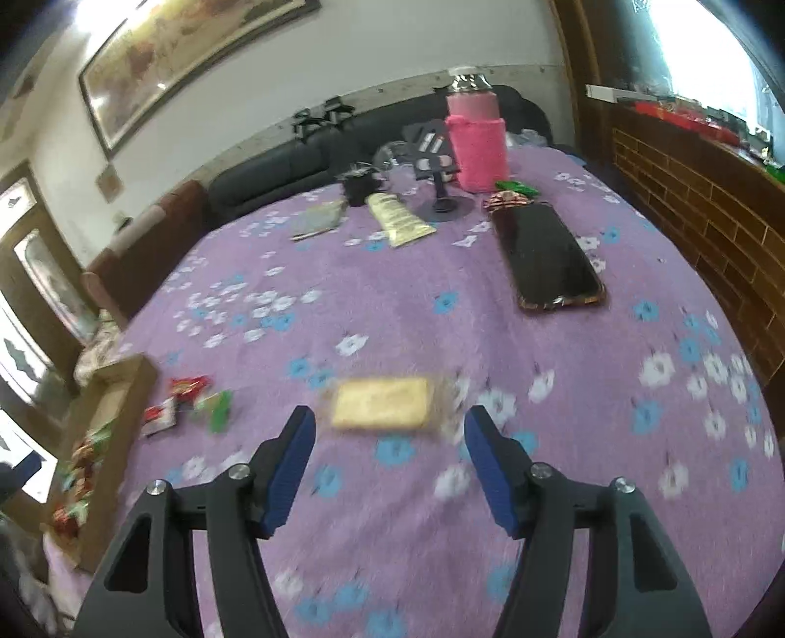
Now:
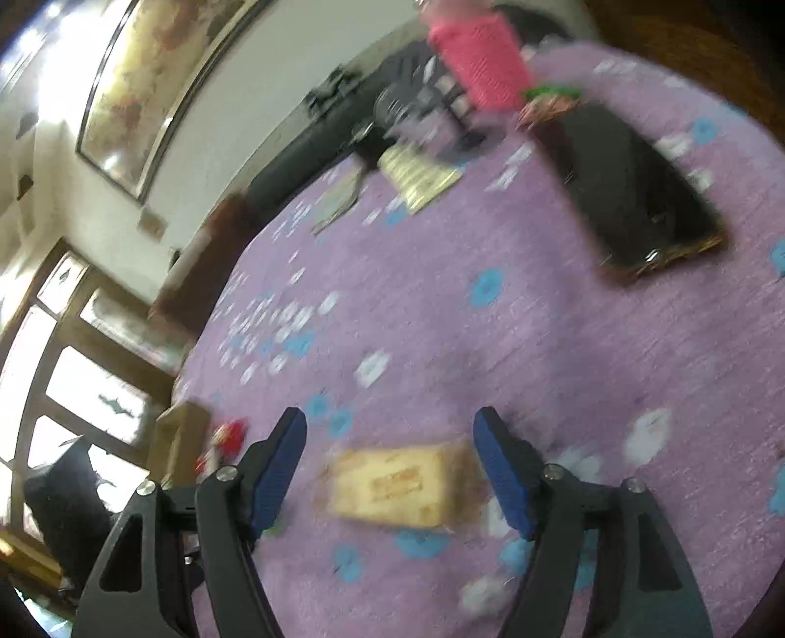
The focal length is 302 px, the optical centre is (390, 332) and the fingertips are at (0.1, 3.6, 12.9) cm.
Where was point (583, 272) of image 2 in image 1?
[511, 303]
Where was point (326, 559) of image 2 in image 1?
[309, 478]
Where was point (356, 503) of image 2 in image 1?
[357, 413]
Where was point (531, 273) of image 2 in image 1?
[477, 299]
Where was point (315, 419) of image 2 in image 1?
[296, 376]
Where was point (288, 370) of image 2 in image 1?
[266, 341]
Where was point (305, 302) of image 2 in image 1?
[286, 291]
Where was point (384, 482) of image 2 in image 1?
[382, 396]
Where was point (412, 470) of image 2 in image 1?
[402, 390]
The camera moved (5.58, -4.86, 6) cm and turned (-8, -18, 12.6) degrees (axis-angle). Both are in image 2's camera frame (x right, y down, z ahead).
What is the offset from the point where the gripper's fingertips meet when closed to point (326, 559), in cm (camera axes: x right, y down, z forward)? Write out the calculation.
Match in image 1: (309, 478)
Lens distortion: too large to triangulate
Depth by eye ≈ 12.7 cm
Right of the camera ≈ -3.5 cm
Down from the camera ≈ 12.3 cm
Offset = (right, down, depth) − fingertips = (-3.5, 12.3, 12.7) − (0.1, 3.6, 12.9) = (-3.6, 8.7, -0.2) cm
Between the fingers? no
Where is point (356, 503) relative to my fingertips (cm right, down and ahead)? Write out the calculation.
Match in image 1: (357, 413)
Lens distortion: too large to triangulate
Depth by eye ≈ 12.3 cm
Right of the camera ≈ -1.6 cm
Down from the camera ≈ 7.9 cm
Offset = (right, down, depth) − fingertips = (-1.6, 7.9, 12.3) − (0.1, 3.6, 12.9) = (-1.7, 4.3, -0.6) cm
Between the fingers? no
